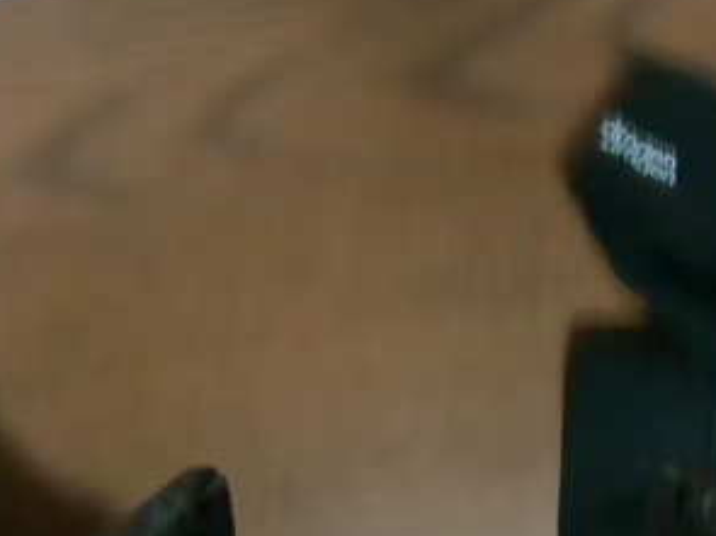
point x=95, y=209 range from camera ... 39.9cm.
real distance point x=161, y=289 to point x=234, y=357 ... 4.9cm.
3D distance between point x=605, y=158 and point x=350, y=27 ... 14.1cm.
point x=139, y=47 → point x=95, y=209 length ... 8.5cm.
point x=234, y=357 distance from lens ... 38.1cm.
